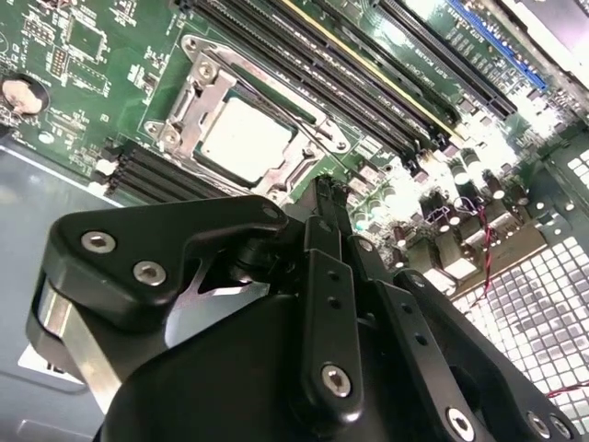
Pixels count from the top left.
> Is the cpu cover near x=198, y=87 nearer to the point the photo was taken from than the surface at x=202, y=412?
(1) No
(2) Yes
1
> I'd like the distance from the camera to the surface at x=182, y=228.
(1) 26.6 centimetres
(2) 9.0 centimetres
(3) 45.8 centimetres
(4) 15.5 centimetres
2
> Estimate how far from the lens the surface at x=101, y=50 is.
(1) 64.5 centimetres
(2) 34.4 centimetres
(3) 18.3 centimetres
3
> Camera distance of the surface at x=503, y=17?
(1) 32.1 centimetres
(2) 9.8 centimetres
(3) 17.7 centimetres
2
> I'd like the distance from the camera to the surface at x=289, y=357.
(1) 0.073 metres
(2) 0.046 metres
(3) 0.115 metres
1
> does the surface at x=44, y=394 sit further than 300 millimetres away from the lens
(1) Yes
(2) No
2
